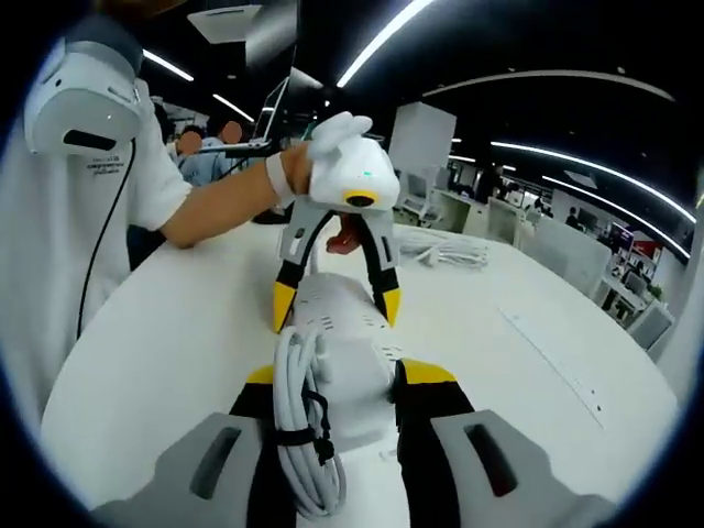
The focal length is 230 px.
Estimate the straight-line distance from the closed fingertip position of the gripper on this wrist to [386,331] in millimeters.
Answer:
84

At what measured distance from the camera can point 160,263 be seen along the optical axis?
0.895 feet

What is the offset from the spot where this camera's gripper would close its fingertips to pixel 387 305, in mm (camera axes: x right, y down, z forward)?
(27, -10, 110)

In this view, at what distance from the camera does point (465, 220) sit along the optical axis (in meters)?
2.757

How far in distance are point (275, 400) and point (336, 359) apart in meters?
0.044

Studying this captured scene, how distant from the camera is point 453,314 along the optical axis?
0.307m

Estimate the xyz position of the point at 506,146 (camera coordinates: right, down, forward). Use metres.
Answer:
(3.384, -2.518, 3.775)

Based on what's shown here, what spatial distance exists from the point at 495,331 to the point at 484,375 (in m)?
0.103

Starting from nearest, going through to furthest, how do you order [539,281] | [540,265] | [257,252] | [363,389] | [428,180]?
[363,389] → [257,252] → [539,281] → [540,265] → [428,180]

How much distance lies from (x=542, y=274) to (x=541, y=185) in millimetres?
4611

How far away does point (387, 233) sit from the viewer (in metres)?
0.242

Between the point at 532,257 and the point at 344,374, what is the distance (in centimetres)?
121.6

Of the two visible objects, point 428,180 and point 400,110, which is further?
point 400,110

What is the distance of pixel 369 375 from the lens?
0.319 feet

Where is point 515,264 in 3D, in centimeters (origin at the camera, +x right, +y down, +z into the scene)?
(52.9, 0.8, 61.6)

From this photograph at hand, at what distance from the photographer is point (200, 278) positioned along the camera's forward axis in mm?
268

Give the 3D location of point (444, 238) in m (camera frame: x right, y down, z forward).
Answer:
(0.206, -0.053, 0.481)

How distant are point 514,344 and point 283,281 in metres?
0.310

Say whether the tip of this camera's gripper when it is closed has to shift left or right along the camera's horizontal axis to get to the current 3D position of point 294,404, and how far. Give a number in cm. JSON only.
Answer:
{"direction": "left", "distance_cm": 3.0}

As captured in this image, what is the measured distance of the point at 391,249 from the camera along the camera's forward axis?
0.242 m

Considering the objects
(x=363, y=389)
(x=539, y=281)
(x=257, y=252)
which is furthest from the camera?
(x=539, y=281)

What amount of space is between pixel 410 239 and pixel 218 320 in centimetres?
38.4

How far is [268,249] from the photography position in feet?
1.280

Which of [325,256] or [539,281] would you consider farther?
[539,281]

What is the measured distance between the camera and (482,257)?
1.595ft

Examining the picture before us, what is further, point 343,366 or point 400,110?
point 400,110

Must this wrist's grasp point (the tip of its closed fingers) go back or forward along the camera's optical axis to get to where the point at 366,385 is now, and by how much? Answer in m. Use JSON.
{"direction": "back", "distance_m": 0.034}
